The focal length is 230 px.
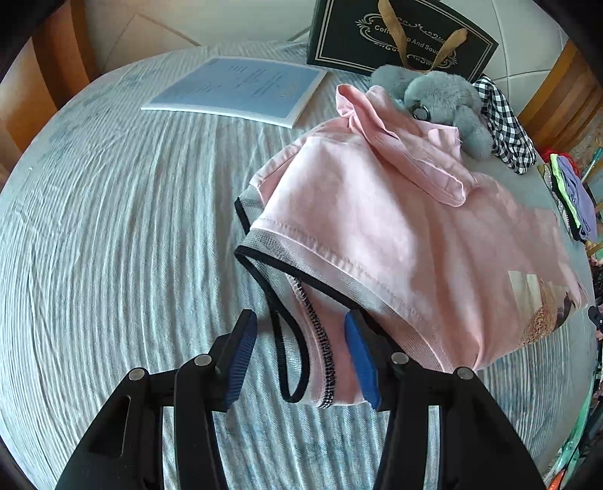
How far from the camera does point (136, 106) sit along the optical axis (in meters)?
0.191

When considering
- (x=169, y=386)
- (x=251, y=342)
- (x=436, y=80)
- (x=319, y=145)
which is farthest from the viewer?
(x=436, y=80)

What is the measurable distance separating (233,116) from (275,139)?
0.181ft

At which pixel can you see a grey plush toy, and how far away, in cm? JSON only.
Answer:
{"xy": [440, 102], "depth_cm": 19.1}

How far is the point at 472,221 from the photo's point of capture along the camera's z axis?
0.508 ft

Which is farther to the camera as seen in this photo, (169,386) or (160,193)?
(160,193)

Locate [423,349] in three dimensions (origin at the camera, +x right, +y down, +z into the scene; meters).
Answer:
(0.067, 0.050, 0.105)

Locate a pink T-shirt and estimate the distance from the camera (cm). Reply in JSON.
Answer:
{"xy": [377, 233], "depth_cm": 11.9}

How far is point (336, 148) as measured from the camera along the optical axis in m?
0.135

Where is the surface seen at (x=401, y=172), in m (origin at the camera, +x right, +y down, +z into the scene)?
(0.079, -0.065, 0.160)

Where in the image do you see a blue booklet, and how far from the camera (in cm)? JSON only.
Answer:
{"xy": [241, 86], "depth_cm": 20.9}

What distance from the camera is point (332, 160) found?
0.133 meters

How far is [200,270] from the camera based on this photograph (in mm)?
134

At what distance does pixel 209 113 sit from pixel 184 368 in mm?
223

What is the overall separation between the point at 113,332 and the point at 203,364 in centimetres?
9.5

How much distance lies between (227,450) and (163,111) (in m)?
0.306

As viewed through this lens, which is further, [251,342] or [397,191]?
[397,191]

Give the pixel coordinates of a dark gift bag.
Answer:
(400,34)

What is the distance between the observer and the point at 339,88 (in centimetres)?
15.8

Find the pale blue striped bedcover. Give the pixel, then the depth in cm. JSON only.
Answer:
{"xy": [114, 225], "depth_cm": 13.5}

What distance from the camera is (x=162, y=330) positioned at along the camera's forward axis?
11.6cm

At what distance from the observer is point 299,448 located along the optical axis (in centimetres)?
10.1
